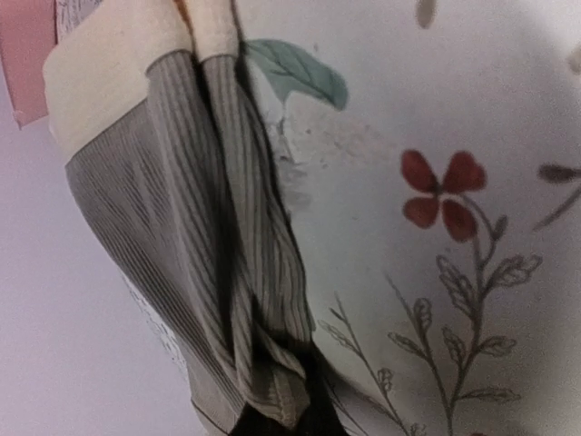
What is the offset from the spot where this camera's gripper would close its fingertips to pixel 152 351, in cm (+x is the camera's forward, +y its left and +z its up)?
(35.8, 22.9, -18.0)

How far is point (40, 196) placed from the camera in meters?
0.45

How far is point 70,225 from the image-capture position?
1.534 ft

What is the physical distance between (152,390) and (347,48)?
0.55 metres

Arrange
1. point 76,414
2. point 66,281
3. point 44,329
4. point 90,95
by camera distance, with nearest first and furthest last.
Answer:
point 90,95 < point 76,414 < point 44,329 < point 66,281

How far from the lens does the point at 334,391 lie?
0.293 feet

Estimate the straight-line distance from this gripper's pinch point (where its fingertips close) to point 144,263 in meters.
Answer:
0.07

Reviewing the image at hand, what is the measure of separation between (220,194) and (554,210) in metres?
0.06

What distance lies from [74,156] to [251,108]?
82mm

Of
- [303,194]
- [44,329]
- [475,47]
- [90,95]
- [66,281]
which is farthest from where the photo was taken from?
[66,281]

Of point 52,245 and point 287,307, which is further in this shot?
point 52,245

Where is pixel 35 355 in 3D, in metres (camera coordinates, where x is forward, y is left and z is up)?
(0.352, 0.412, -0.231)

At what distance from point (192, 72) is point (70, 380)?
543mm

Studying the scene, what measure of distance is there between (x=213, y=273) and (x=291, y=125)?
0.04m

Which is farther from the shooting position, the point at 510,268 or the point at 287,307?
the point at 287,307

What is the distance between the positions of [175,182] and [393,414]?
8.3 centimetres

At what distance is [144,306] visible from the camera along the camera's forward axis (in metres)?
0.40

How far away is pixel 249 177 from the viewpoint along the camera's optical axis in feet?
0.21

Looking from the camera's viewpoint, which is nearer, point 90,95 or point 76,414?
point 90,95

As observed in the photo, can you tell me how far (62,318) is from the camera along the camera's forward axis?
0.40m

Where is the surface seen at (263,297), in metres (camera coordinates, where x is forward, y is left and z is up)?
(0.074, 0.006, -0.020)

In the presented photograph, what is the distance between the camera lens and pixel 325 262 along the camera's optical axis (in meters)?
0.07

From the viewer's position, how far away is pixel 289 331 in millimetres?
81

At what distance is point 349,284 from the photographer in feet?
0.21

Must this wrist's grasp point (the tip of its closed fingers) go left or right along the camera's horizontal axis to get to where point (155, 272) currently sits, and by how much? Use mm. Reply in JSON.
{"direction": "left", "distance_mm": 51}

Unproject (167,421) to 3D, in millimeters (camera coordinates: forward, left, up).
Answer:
(409, 201, -346)

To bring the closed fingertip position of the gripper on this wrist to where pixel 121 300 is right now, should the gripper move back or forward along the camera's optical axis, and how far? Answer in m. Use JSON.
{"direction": "forward", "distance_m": 0.371}
